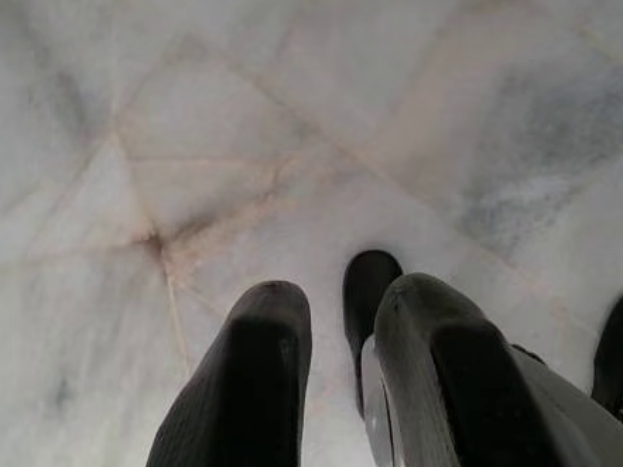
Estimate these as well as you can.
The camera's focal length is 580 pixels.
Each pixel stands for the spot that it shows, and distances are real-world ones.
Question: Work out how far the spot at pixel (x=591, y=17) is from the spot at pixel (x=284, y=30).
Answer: Somewhere around 34.7 cm.

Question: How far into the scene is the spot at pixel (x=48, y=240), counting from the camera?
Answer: Approximately 69.0 cm.

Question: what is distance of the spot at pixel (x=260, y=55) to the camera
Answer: Looks like 67.6 cm.

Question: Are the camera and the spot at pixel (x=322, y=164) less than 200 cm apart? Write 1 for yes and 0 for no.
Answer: 1

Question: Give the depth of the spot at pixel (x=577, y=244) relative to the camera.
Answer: 65.0 cm or so.

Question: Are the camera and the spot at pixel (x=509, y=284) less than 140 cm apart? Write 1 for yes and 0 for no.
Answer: 1

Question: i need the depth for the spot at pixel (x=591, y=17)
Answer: It's 65.6 cm away.

